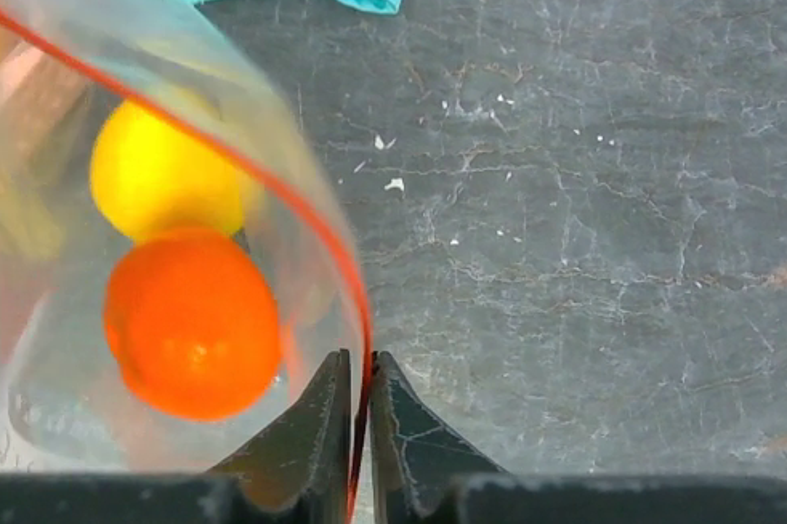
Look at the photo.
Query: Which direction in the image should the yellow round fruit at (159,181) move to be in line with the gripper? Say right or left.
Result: Right.
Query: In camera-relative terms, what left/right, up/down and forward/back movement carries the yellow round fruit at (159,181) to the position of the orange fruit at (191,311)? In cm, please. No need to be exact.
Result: Right: 2 cm, down: 5 cm, back: 3 cm.
